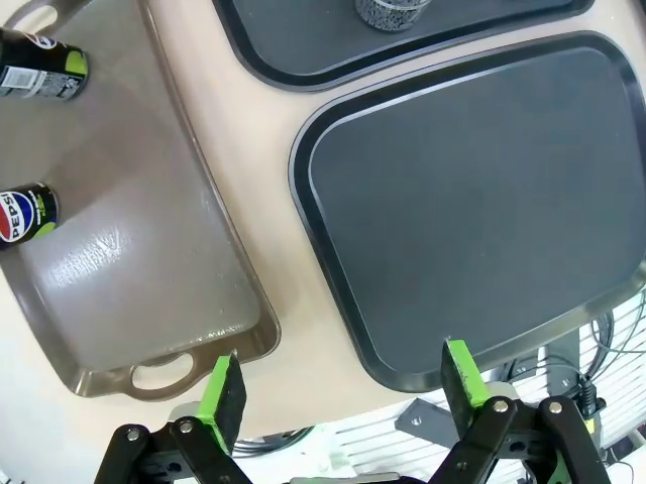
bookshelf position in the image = not in view
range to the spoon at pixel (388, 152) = spoon not visible
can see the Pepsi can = true
